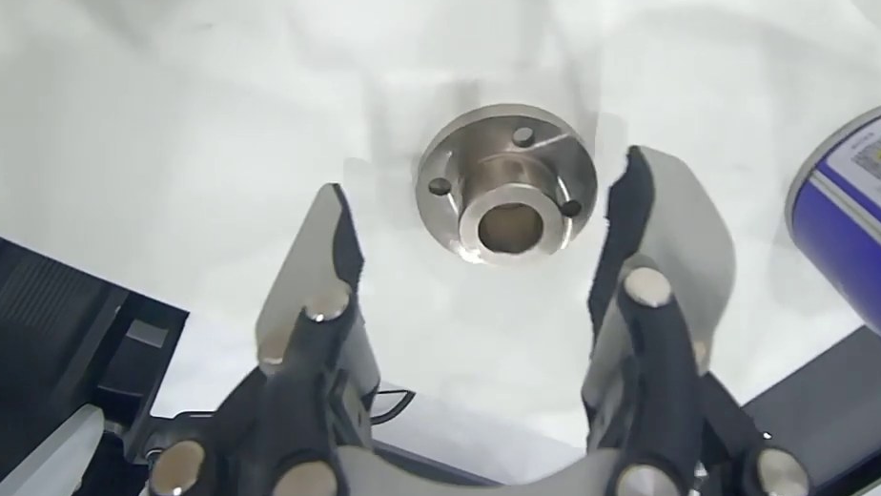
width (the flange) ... 5.4 centimeters
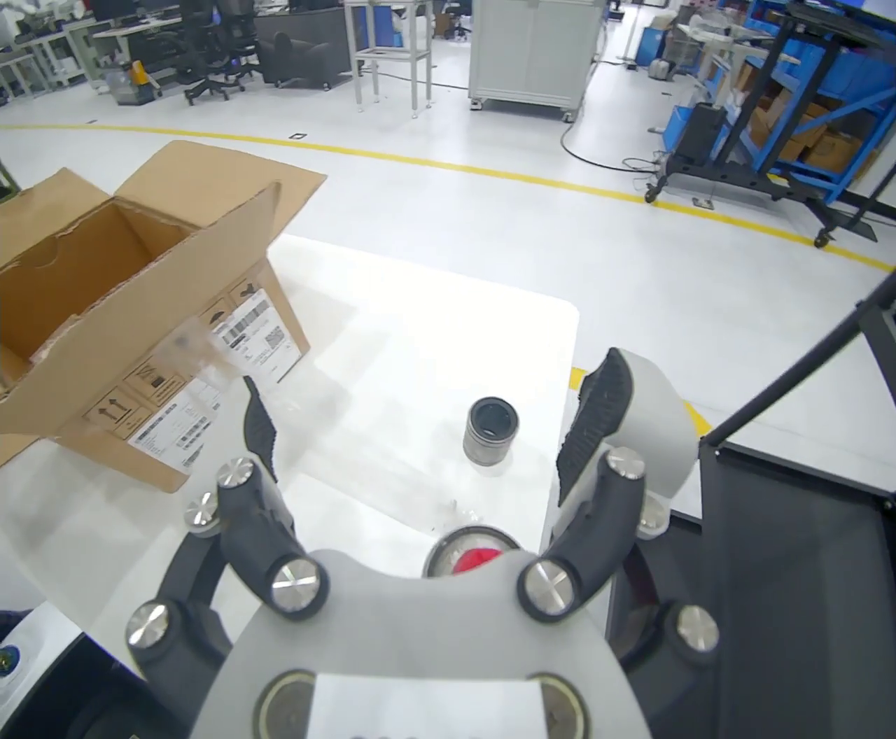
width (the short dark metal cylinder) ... 4.8 centimeters
